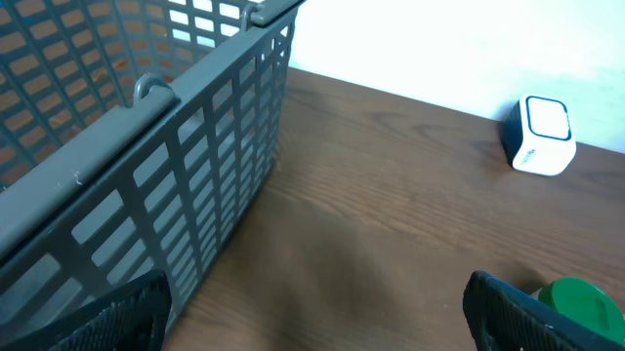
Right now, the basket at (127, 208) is 11 centimetres from the gripper tips.
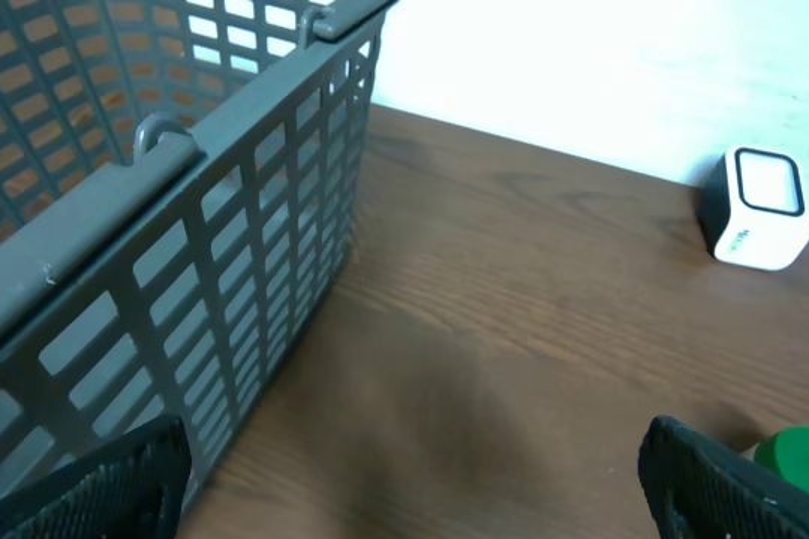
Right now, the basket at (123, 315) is 11 centimetres from the gripper tips.
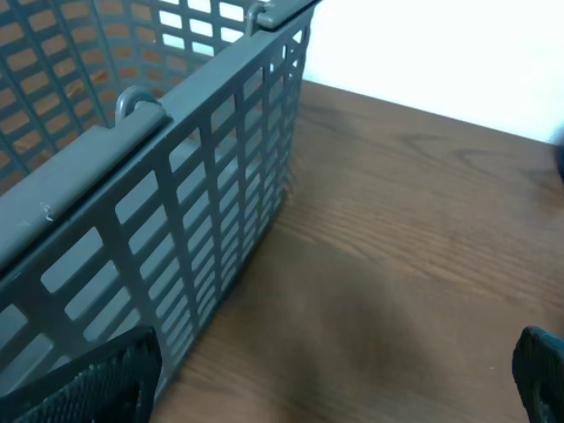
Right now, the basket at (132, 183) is 9 centimetres from the gripper tips.
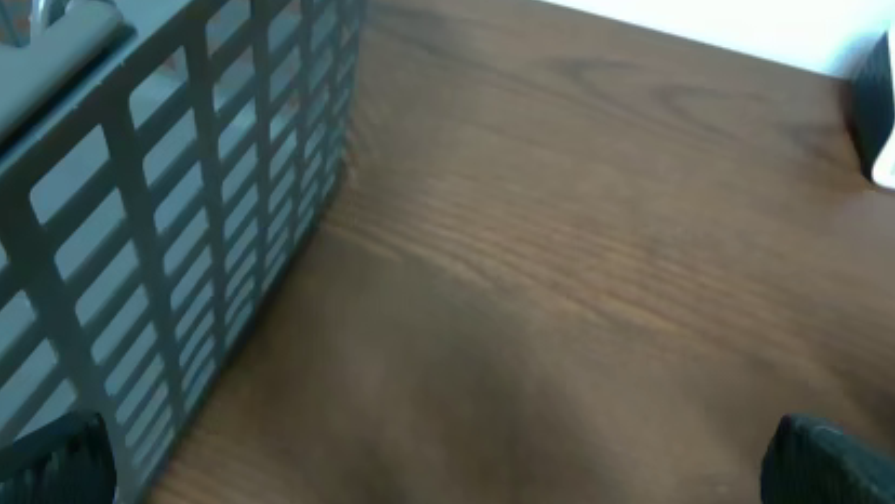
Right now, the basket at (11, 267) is 11 centimetres from the gripper tips.
